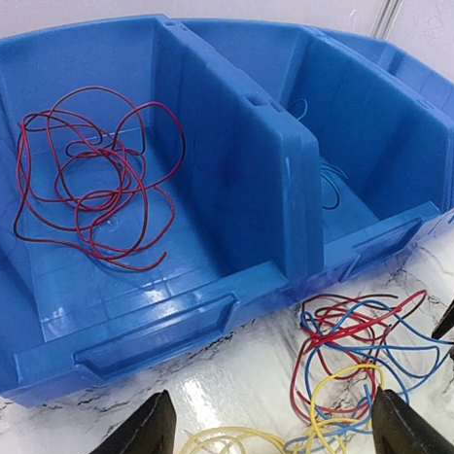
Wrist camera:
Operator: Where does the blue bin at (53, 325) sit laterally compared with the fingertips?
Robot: left: 12.8 cm
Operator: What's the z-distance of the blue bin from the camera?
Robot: 15.9 cm
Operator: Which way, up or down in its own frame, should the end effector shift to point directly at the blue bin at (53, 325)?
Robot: down
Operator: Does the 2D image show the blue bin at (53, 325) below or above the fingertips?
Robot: above
